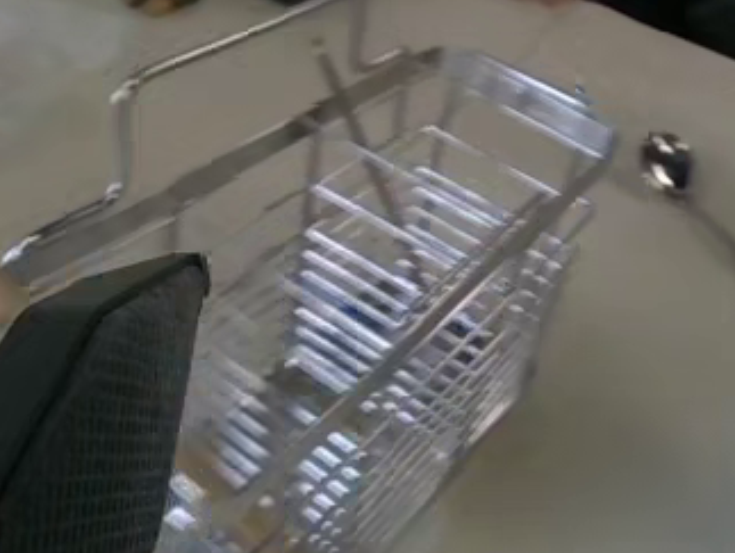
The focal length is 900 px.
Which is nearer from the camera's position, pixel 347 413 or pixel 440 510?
pixel 347 413

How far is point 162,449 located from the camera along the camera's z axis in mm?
92

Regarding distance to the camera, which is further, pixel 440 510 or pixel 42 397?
pixel 440 510

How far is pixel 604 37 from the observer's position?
74.1 centimetres

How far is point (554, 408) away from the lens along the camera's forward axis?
39.8 cm

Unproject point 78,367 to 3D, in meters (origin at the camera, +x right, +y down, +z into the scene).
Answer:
(-0.023, 0.007, 0.073)

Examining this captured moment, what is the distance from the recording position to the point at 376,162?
1.050ft

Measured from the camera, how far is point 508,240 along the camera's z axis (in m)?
0.268

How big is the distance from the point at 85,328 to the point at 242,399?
0.943ft

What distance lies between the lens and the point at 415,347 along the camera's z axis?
0.780 feet

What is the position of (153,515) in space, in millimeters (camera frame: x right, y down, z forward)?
(-20, 23, 89)

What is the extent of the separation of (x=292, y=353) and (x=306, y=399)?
19 mm

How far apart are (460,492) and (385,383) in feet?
0.487

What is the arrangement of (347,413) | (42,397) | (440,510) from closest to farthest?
(42,397)
(347,413)
(440,510)

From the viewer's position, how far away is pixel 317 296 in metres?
0.366

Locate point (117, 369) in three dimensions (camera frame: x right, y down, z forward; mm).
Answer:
(-21, 8, 80)

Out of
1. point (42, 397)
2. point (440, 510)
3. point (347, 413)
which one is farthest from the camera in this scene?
point (440, 510)

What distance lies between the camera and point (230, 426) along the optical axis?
1.168 ft

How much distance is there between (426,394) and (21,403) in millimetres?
245

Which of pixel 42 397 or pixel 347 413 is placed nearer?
pixel 42 397

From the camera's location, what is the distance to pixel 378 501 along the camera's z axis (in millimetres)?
322

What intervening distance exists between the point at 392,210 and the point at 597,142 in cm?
10.9

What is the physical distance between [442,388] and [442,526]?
0.061 meters
